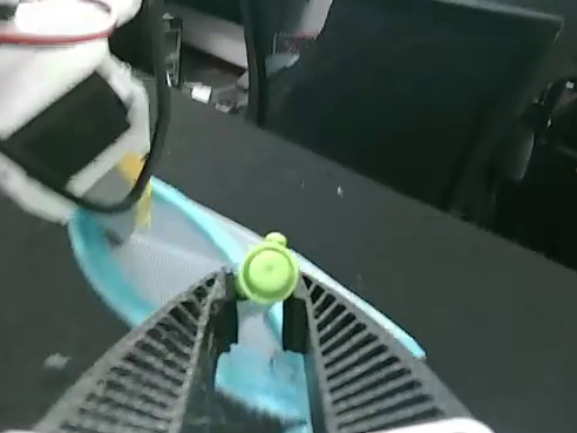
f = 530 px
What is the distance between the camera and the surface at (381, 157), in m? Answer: Its depth is about 0.762 m.
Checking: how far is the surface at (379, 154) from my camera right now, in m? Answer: I'd say 0.761 m.
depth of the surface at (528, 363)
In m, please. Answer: About 0.344 m from the camera.
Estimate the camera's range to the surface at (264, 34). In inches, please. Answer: Roughly 30.0 in from the viewpoint.
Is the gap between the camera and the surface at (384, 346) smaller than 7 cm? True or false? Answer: False.
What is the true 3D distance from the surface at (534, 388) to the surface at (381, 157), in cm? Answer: roughly 47.3 cm
